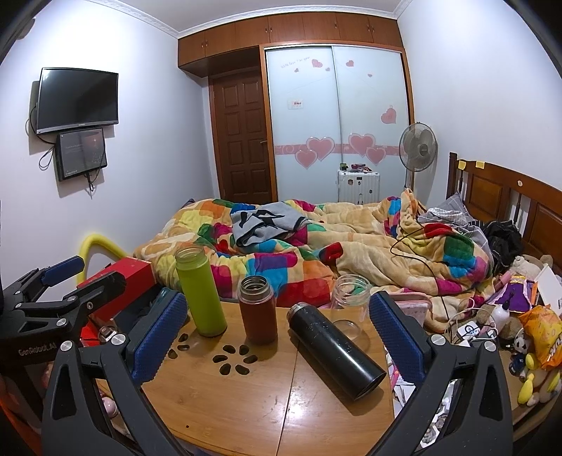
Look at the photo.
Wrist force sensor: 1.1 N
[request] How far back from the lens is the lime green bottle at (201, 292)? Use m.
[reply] I'd estimate 0.36 metres.
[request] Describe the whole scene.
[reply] This is a cluttered bedroom seen past the gripper, with a table of containers in the foreground and a bed behind it. A tall wardrobe and a door stand at the back, and a screen hangs on the left wall. Many loose items are piled up on the right.
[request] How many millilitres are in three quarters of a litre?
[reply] 750 millilitres
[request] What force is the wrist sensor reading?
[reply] The wrist force sensor reads 1.1 N.
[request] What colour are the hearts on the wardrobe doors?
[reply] The hearts on the wardrobe doors are pink.
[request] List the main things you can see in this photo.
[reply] There is a wooden table with several bottle-like containers, a bed with a patterned blanket, a standing fan, a wall-mounted screen, a wardrobe and a door.
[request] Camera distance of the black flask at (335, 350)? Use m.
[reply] About 0.28 metres from the camera.
